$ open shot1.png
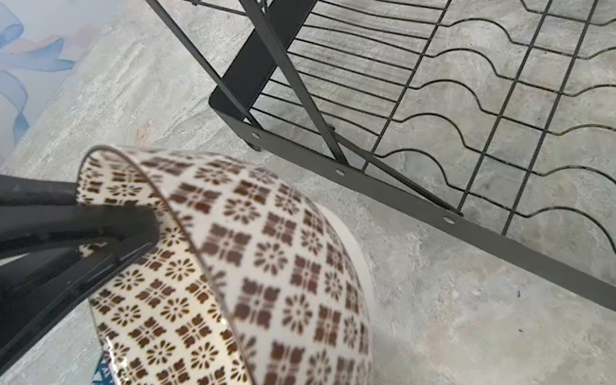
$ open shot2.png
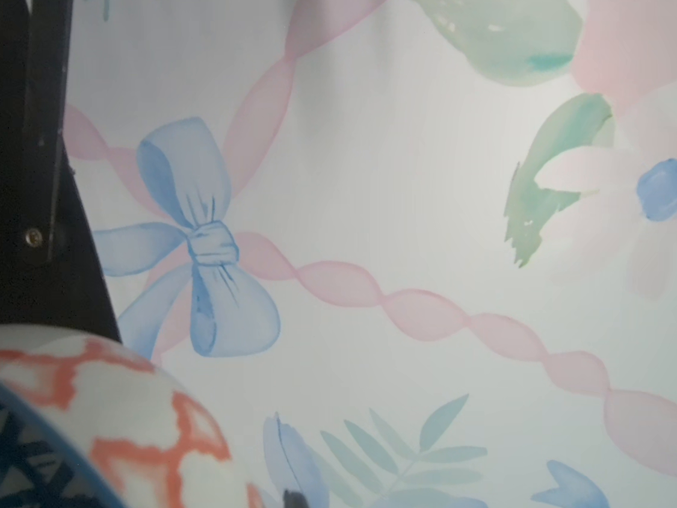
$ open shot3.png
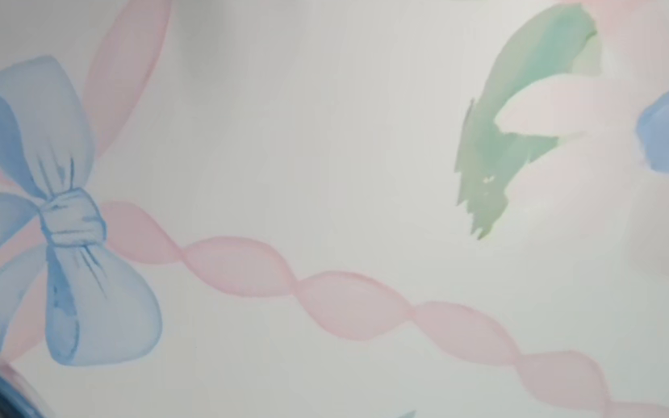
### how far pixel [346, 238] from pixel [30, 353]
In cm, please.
16 cm

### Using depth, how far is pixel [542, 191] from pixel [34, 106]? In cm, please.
23 cm

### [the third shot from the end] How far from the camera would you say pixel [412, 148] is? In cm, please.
39 cm

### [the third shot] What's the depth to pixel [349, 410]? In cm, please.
28 cm

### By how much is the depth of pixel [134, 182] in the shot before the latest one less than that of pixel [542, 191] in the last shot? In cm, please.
5 cm

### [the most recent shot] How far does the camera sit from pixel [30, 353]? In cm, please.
24 cm

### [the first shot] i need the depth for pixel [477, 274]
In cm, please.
34 cm

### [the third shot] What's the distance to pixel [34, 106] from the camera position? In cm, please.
22 cm

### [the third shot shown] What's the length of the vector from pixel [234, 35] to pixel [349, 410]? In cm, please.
18 cm

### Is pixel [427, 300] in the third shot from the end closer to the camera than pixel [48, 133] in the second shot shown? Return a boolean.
False

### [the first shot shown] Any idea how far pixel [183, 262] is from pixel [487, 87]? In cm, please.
32 cm

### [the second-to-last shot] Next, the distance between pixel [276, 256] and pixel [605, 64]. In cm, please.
20 cm

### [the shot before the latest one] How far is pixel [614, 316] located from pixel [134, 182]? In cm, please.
30 cm

